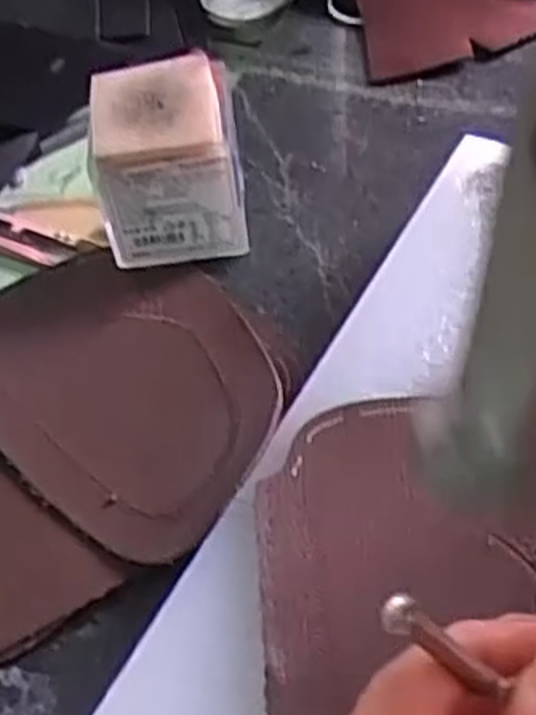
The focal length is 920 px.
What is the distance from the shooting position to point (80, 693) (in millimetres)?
277

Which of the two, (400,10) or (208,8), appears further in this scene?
(208,8)

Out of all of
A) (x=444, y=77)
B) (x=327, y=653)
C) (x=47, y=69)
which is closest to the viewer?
(x=327, y=653)

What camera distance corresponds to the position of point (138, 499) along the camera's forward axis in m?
0.304

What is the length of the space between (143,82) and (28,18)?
0.195m

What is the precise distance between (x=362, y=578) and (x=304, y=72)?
281mm

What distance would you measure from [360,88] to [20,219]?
171 millimetres

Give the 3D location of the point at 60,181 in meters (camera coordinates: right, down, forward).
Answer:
(-0.102, -0.085, 0.465)

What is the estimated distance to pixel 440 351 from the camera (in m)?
0.306

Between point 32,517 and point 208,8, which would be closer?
point 32,517

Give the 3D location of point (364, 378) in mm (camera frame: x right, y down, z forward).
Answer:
(31, 7, 302)

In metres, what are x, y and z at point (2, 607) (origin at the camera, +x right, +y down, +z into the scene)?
(-0.084, 0.079, 0.290)

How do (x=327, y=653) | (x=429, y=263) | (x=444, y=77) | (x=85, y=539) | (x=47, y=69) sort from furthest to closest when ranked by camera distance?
1. (x=47, y=69)
2. (x=444, y=77)
3. (x=429, y=263)
4. (x=85, y=539)
5. (x=327, y=653)

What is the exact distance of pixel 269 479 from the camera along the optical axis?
277mm

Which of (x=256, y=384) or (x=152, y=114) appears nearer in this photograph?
(x=256, y=384)

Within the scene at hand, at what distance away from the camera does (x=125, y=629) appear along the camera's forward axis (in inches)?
11.12

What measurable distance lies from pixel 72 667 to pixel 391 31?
0.327 metres

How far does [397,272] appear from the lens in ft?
1.087

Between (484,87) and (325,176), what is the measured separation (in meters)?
0.094

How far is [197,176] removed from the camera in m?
0.350

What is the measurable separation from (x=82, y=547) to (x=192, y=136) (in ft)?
0.503

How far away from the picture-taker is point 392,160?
413 millimetres

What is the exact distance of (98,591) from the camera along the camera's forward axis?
289 mm
